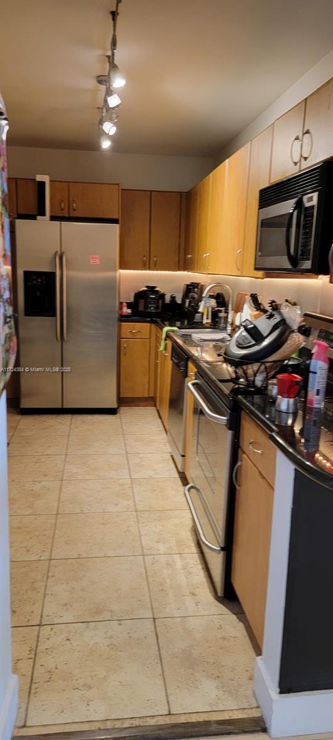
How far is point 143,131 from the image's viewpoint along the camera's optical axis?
177 inches

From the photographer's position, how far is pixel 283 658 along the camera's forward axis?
1.53m

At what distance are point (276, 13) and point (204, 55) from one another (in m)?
0.57

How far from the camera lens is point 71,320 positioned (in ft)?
15.6

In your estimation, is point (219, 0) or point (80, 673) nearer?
point (80, 673)

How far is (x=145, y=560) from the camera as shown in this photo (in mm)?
2516

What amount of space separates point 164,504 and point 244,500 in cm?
125

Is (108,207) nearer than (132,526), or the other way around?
(132,526)

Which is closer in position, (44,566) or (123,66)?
(44,566)

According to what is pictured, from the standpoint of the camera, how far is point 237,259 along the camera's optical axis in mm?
3301

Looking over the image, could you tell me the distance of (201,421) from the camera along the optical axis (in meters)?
2.55

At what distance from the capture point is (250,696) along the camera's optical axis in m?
1.71

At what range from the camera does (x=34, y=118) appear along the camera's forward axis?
4.15m

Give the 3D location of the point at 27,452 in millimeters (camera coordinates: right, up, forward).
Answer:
(-1033, -616, 3891)

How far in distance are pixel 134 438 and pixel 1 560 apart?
2889 millimetres

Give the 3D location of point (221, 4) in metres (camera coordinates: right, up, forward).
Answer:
(0.24, 1.62, 2.33)

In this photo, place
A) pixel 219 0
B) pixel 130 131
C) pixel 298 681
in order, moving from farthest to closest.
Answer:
pixel 130 131 > pixel 219 0 > pixel 298 681

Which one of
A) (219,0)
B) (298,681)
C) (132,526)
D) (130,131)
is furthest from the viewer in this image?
(130,131)

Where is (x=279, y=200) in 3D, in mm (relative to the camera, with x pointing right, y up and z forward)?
(510, 765, 2359)

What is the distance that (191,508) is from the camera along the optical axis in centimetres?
269

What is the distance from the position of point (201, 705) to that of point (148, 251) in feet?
14.4

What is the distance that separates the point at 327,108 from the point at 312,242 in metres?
0.48

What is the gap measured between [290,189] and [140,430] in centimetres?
279
